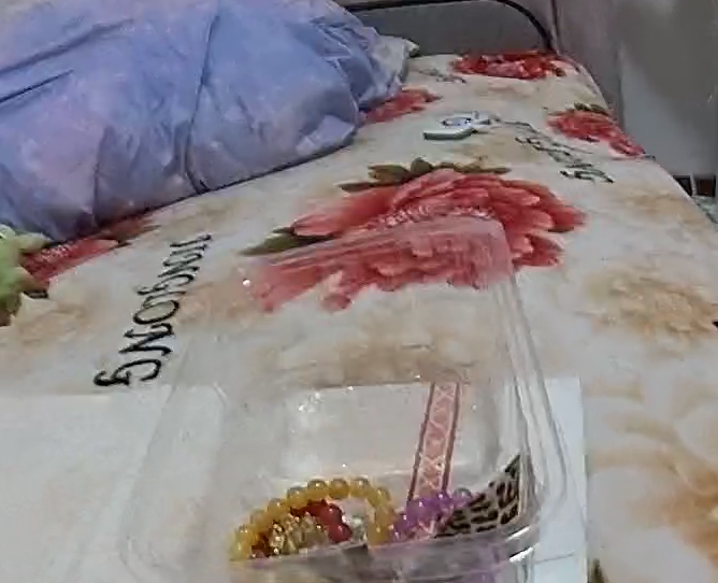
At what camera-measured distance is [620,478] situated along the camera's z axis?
0.897ft

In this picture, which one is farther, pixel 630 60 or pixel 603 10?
pixel 630 60

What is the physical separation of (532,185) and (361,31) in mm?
686

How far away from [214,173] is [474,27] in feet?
3.08

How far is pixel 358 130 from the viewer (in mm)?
963

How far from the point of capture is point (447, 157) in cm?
75.8

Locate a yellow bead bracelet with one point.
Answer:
[310, 498]

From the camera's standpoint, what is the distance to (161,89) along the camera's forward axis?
820 millimetres

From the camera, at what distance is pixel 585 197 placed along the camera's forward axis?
24.92 inches

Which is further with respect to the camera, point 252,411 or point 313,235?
point 313,235

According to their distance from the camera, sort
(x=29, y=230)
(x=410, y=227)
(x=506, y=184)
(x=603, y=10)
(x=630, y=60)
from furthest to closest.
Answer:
(x=630, y=60), (x=603, y=10), (x=29, y=230), (x=506, y=184), (x=410, y=227)

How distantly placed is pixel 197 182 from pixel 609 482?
0.69 meters

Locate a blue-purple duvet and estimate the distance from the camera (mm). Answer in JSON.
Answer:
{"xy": [111, 105], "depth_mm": 786}

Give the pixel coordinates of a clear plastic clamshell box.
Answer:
(508, 552)

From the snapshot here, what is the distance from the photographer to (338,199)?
0.69 metres

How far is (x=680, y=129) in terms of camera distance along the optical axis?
1.52m

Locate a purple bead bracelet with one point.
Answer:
(422, 516)

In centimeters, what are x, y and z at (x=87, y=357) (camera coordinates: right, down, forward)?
(-21.0, 4.3, 48.1)

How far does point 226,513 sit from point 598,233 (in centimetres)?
39.3

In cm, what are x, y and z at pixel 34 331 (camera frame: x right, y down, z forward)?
(-29.8, 2.3, 56.0)

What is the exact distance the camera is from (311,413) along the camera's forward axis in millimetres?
362
